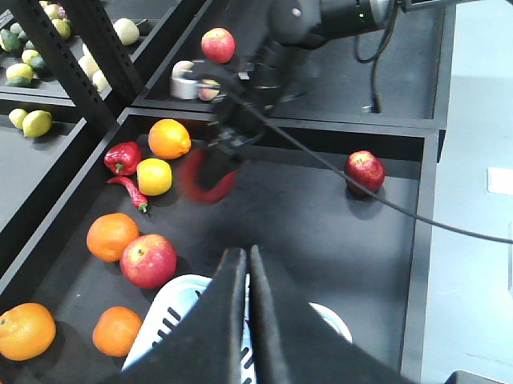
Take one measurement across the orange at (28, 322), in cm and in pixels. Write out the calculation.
Actual size ≈ 9.1 cm
Edges: (28, 303), (28, 358)
Apparent size = 358 - 303 = 55 px
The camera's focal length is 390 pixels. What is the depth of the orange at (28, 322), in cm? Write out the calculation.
Depth = focal length · actual size / apparent size = 390 · 9.1 / 55 = 64.5 cm
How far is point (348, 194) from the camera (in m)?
0.777
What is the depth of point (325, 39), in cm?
43.2
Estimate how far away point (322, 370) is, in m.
0.060
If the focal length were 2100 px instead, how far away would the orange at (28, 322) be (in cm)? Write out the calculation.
Depth = focal length · actual size / apparent size = 2100 · 9.1 / 55 = 347.5 cm
